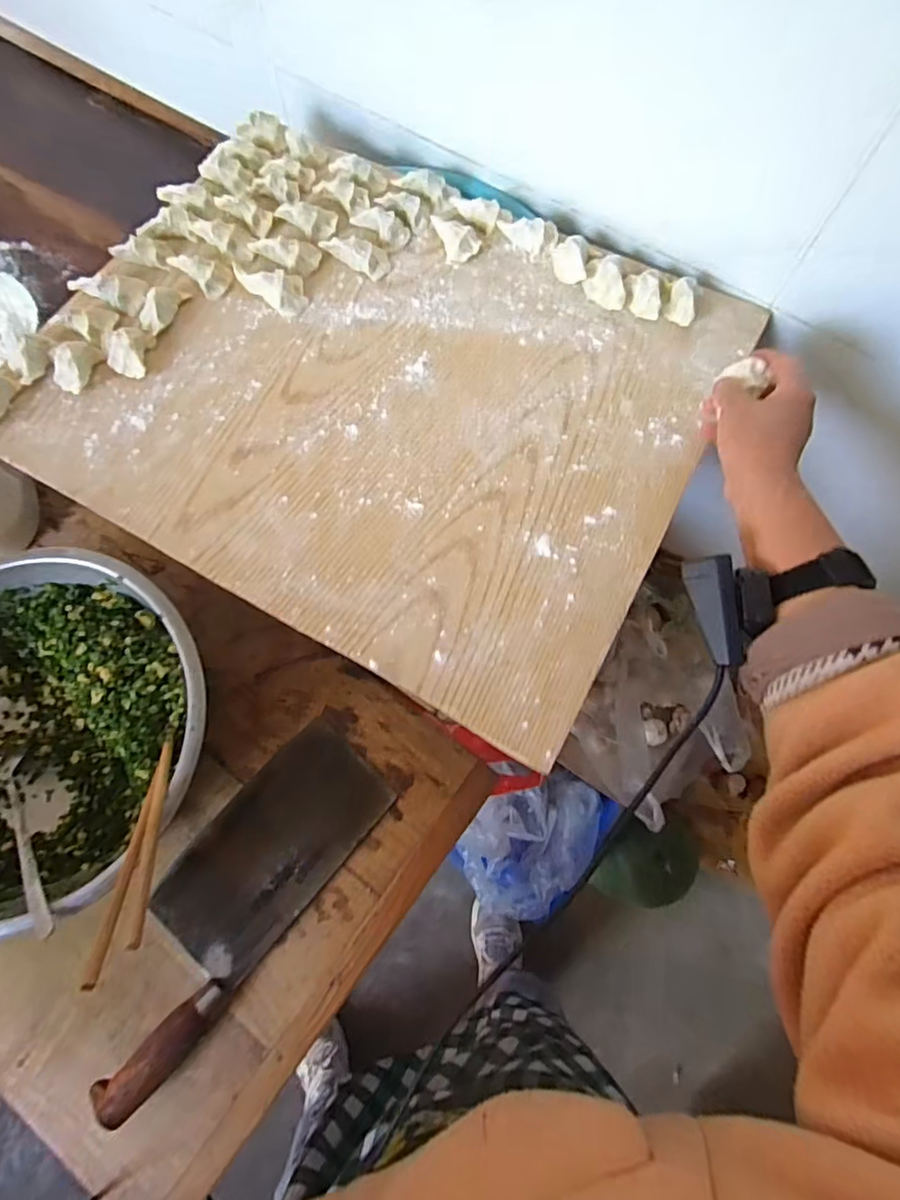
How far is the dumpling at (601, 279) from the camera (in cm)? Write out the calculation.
Endpoints: (608, 254), (608, 311)
Real size: about 5.2 cm
Apparent size = 311 - 254 = 57 px
Focal length: about 570 px
Distance = focal length * real size / apparent size = 570 * 5.2 / 57 = 52.0 cm
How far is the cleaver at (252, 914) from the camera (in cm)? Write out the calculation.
Endpoints: (361, 755), (90, 1092)
Real size: about 34.3 cm
Apparent size = sqrt((361 - 90)^2 + (1092 - 755)^2) = 432 px
Distance = focal length * real size / apparent size = 570 * 34.3 / 432 = 45.3 cm
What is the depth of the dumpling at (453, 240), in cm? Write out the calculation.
Endpoints: (435, 215), (456, 264)
Real size: about 5.1 cm
Apparent size = sqrt((456 - 435)^2 + (264 - 215)^2) = 53 px
Distance = focal length * real size / apparent size = 570 * 5.1 / 53 = 54.8 cm
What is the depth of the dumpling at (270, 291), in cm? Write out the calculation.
Endpoints: (234, 265), (302, 312)
Real size: about 7.6 cm
Apparent size = sqrt((302 - 234)^2 + (312 - 265)^2) = 83 px
Distance = focal length * real size / apparent size = 570 * 7.6 / 83 = 52.2 cm
